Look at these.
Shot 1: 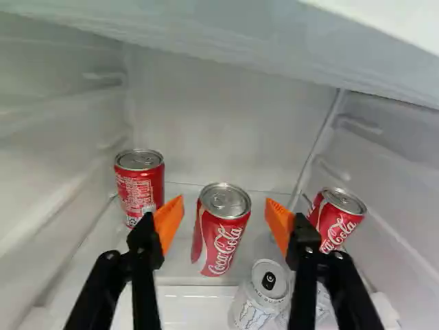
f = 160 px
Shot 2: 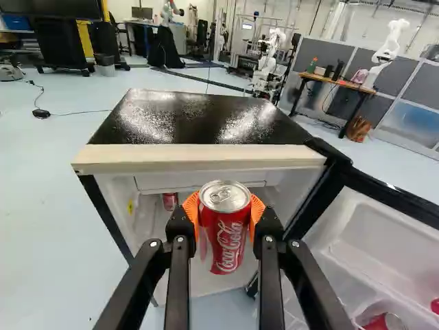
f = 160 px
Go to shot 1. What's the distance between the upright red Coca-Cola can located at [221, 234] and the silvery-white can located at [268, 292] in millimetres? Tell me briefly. Roughly 125mm in a straight line.
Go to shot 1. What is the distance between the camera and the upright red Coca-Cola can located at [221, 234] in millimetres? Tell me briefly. Close to 158mm.
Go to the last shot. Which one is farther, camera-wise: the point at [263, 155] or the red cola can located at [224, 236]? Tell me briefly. Probably the point at [263, 155].
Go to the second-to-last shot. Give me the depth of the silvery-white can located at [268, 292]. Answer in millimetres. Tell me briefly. I'd say 211mm.
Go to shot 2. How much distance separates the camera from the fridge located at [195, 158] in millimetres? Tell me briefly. Estimated at 269mm.
